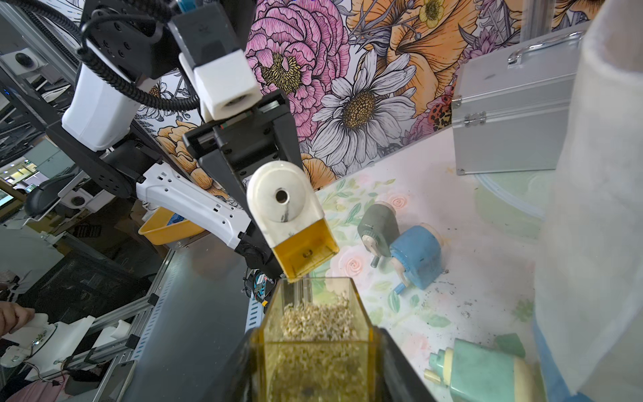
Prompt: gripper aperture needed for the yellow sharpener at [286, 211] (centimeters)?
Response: about 4.6 centimeters

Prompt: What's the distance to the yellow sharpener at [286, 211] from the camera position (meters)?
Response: about 0.160 meters

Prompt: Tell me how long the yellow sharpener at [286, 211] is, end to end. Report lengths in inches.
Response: about 3.3 inches

